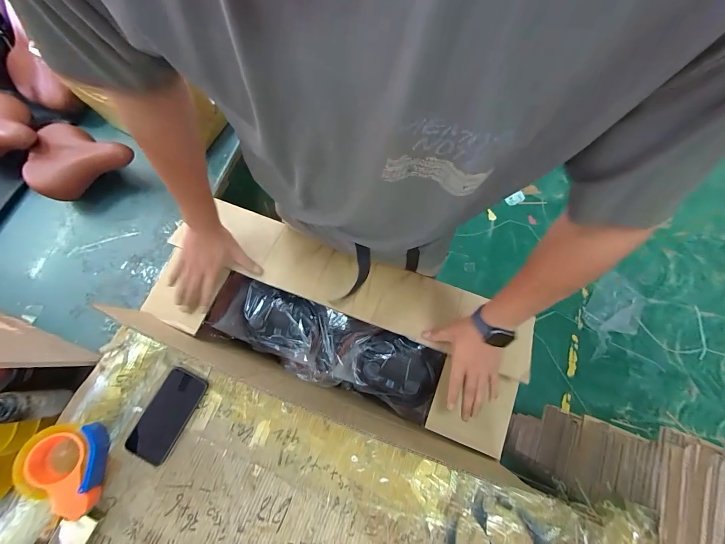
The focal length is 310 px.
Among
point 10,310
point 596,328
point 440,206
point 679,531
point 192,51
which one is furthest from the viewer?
point 596,328

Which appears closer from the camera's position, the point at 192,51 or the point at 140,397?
the point at 192,51

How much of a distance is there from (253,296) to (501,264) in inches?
45.90

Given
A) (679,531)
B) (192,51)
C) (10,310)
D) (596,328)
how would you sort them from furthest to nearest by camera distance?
(596,328), (10,310), (679,531), (192,51)

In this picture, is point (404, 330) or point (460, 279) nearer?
point (404, 330)

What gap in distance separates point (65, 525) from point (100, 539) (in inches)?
2.47

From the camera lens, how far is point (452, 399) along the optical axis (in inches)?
21.88

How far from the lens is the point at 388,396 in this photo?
67.9cm

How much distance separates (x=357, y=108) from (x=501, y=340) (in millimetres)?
457

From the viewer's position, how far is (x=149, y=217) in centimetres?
78.4

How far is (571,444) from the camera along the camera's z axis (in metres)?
0.861

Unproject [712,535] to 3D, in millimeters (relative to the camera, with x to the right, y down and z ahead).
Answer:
(539, 406, 482)

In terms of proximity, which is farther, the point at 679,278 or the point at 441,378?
the point at 679,278

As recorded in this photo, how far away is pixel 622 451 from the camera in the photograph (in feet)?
2.305

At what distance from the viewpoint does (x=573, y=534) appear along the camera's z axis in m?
0.546

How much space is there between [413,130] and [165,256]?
77.1 cm

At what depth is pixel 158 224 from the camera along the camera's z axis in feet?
2.561

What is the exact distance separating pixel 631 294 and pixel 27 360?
2.038 meters

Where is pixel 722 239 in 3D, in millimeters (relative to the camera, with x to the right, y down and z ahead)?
(1743, -158, 1520)

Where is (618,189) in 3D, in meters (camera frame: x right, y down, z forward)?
(0.225, -0.073, 0.276)

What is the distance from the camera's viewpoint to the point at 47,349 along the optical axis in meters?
0.618

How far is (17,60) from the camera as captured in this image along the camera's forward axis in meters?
0.789

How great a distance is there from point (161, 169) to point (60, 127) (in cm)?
55.0
